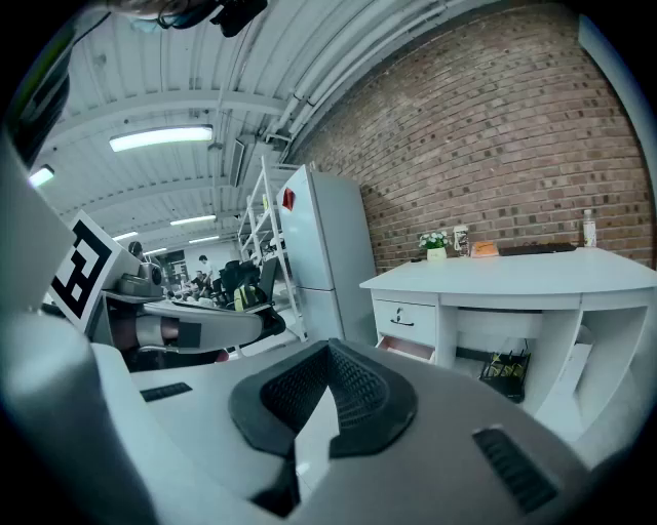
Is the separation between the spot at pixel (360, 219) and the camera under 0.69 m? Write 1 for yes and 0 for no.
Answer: 0
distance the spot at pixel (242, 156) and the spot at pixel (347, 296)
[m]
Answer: 2.45 m
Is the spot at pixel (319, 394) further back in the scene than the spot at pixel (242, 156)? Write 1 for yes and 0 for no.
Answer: 0
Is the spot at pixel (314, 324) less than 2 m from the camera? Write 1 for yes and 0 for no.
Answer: 1
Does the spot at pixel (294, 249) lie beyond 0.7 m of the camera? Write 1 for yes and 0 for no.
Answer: 1
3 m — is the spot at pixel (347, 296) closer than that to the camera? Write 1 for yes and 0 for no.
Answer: 1
